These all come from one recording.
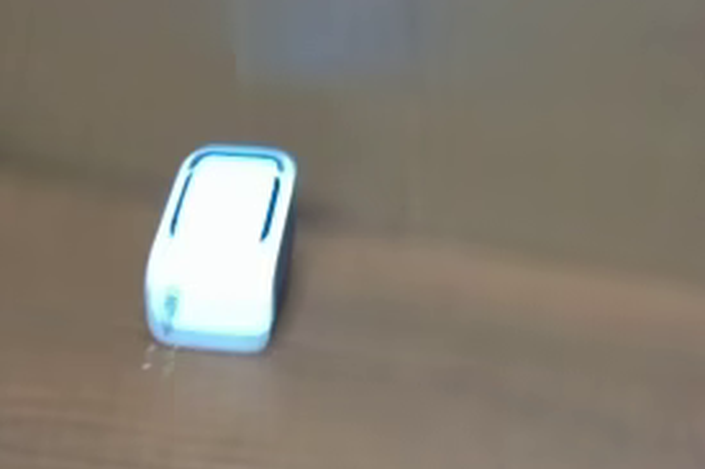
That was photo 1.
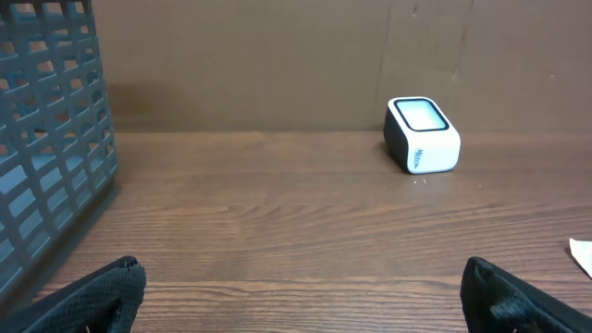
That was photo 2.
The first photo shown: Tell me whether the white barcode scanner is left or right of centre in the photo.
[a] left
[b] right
[a]
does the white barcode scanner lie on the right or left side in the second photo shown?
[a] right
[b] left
[a]
